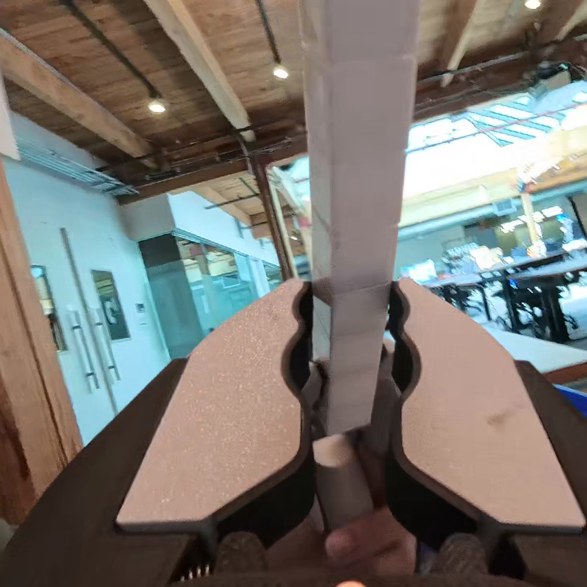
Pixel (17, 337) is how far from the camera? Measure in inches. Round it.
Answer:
From the lens, pixel (17, 337) is about 36in away.
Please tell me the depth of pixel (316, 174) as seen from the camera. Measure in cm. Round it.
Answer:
Pixel (316, 174) lies at roughly 11cm from the camera.
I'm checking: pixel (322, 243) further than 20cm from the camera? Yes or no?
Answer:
No
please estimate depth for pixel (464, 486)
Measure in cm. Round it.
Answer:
The z-distance from the camera to pixel (464, 486) is 6cm.
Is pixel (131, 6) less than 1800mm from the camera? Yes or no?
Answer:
No
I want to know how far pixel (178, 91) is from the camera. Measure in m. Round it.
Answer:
The depth of pixel (178, 91) is 4.67m.
